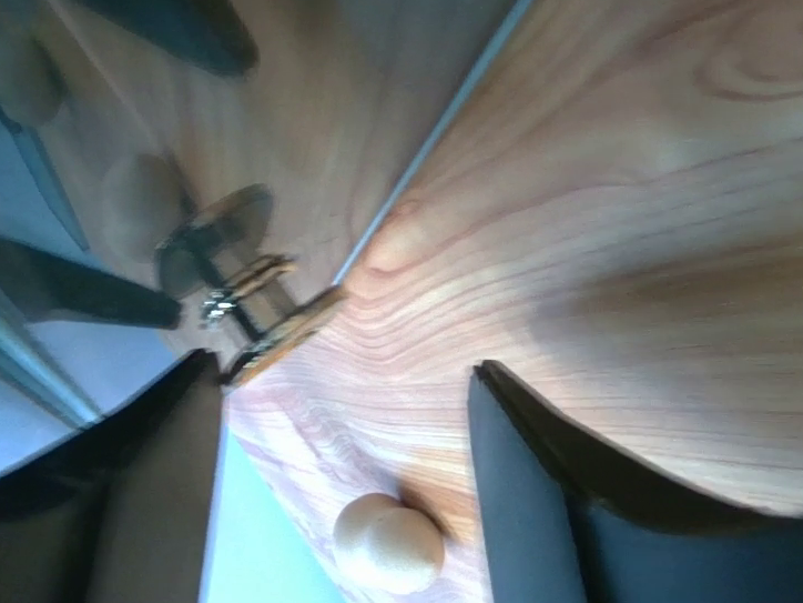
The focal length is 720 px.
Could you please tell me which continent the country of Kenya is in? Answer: Kenya is in Africa.
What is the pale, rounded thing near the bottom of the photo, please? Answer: It looks like a smooth, rounded, beige object with two lobes, but I can't tell exactly what it is.
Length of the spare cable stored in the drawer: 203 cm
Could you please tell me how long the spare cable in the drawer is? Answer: 203 cm
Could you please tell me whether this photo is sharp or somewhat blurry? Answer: The photo is somewhat blurry, with soft edges throughout.
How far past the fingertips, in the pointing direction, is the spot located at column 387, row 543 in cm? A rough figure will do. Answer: Looks like 2 centimeters.
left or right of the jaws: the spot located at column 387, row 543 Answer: I'd say right.
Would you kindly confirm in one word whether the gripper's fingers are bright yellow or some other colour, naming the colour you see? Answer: Dark
